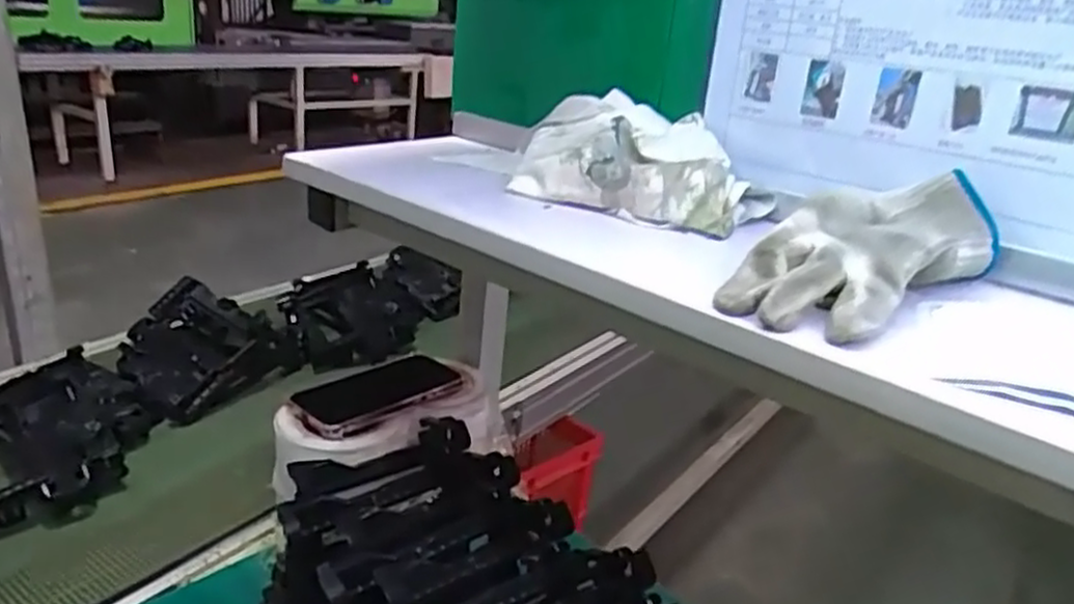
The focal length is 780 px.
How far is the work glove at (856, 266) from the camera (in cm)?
43.5
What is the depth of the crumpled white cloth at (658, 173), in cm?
57.9
